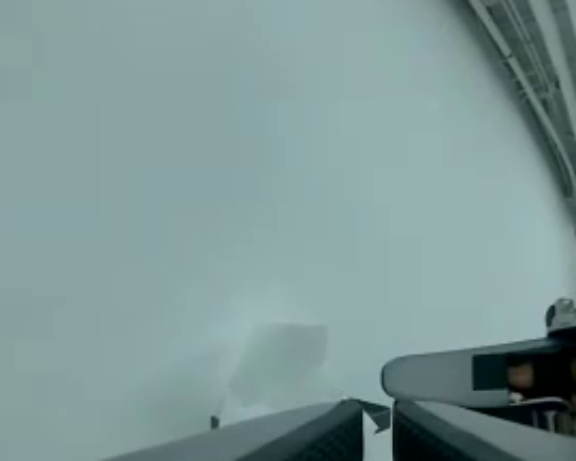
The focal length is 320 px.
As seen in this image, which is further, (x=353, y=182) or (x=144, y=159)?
(x=353, y=182)

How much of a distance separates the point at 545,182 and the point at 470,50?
1.393m

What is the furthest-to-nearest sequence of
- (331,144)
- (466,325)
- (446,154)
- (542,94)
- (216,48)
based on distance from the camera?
(542,94), (446,154), (466,325), (331,144), (216,48)

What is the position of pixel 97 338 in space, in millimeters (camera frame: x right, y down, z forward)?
(-164, 88, 261)

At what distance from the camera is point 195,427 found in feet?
0.945

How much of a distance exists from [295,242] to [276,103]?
0.188 m

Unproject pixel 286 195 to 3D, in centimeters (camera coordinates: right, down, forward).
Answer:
(-0.2, -4.5, 41.3)

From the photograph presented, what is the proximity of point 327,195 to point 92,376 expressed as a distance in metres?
0.348

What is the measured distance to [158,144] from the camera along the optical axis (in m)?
0.324

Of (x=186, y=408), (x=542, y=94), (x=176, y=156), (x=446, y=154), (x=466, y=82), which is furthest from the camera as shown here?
(x=542, y=94)

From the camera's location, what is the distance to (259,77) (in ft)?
1.362

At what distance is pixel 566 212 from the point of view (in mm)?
2647

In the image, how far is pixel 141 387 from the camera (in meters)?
0.272

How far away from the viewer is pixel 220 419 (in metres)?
0.303

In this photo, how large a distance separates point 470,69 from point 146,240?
1.312 meters

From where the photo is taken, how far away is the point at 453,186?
0.748 meters

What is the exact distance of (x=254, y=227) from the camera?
376 millimetres

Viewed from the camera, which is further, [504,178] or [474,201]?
[504,178]

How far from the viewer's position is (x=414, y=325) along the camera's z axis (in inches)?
21.06

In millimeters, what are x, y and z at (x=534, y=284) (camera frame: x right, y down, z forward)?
(1117, 257, 1183)

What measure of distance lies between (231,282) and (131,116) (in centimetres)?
19.4

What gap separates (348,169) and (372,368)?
0.311 meters

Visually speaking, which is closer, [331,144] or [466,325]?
[331,144]
